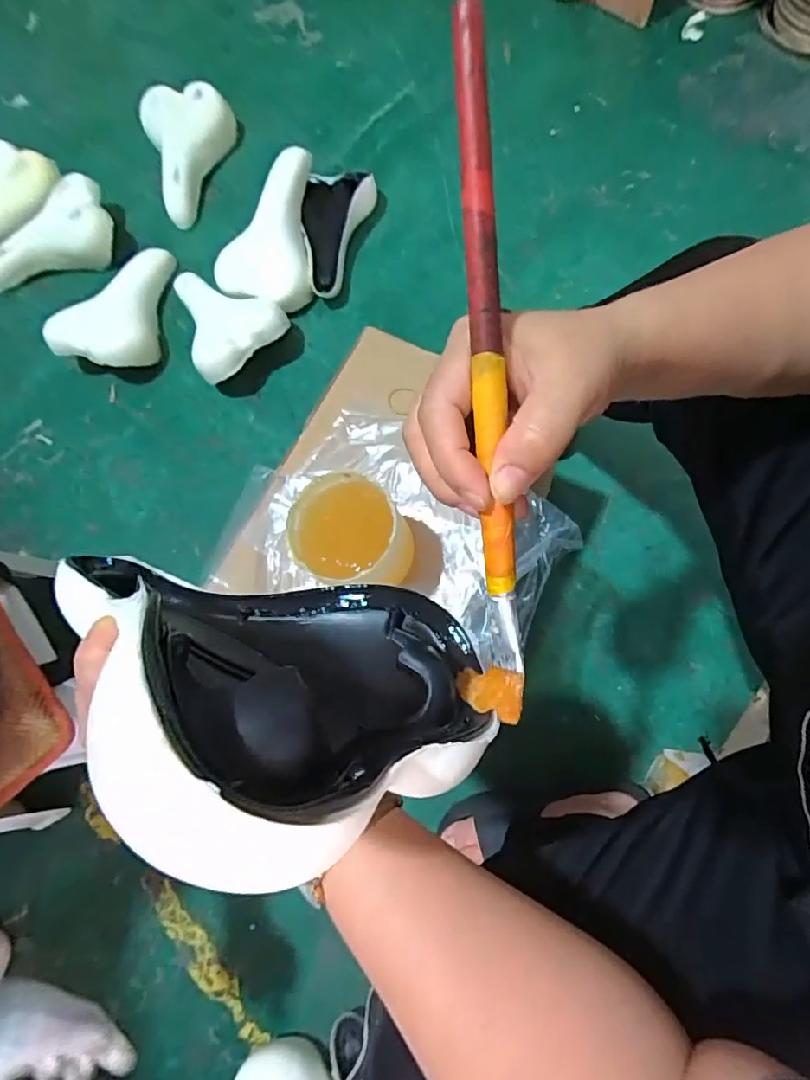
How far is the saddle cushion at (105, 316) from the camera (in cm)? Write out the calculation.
Opposite edges: (42, 331), (160, 331)
Actual size ≈ 19.6 cm
Size in the image = 160 − 42 = 118 px
Focal length ≈ 520 px
Depth = focal length × actual size ÷ size in the image = 520 × 19.6 ÷ 118 = 86.4 cm
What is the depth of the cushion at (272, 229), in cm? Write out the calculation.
Opposite edges: (288, 147), (289, 313)
Actual size ≈ 27.9 cm
Size in the image = √((289 − 288)² + (313 − 147)²) = 166 px
Depth = focal length × actual size ÷ size in the image = 520 × 27.9 ÷ 166 = 87.4 cm
